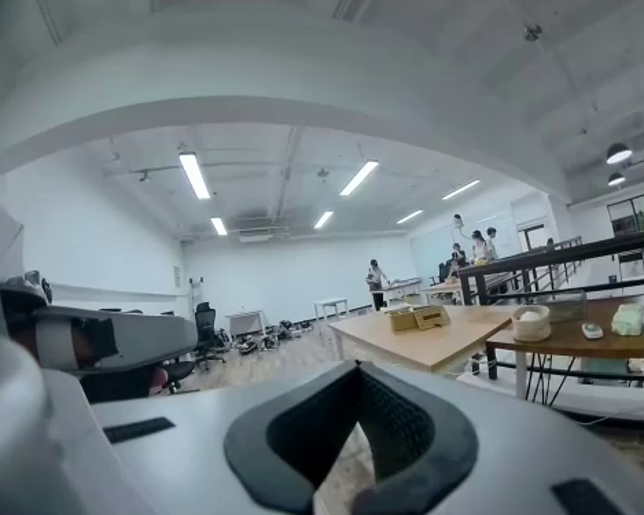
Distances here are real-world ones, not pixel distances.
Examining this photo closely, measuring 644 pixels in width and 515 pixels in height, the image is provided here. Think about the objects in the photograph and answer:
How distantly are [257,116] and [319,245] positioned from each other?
5699mm

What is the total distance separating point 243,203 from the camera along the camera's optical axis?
5.149 metres

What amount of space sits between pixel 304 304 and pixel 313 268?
1.165 meters

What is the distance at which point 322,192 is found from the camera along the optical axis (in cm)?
530.1

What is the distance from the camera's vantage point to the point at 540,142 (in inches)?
106.34

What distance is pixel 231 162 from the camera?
3332 millimetres

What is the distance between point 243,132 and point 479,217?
6141 mm

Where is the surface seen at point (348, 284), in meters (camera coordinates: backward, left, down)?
(-6.656, -0.832, 0.896)

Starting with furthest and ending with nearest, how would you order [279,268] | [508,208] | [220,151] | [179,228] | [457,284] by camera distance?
[279,268] > [179,228] > [508,208] > [220,151] > [457,284]

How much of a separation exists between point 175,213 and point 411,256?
7092 millimetres

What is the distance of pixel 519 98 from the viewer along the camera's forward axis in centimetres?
198.5

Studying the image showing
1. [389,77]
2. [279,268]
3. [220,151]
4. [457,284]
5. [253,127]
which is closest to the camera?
[389,77]

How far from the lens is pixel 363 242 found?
7.036 meters

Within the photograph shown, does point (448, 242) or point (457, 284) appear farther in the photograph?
point (448, 242)

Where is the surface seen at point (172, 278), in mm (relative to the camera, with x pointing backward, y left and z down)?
(-4987, 3928, 511)

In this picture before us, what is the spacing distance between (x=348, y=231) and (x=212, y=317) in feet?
15.304

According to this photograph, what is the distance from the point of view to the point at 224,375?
9.460 feet

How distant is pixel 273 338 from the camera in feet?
14.824

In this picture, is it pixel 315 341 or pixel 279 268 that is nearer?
pixel 315 341

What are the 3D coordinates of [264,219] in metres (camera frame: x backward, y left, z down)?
(-6.268, 1.757, -1.155)

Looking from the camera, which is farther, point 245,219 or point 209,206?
point 245,219

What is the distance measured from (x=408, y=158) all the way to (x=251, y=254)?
5139 millimetres

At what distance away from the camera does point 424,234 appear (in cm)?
621.8
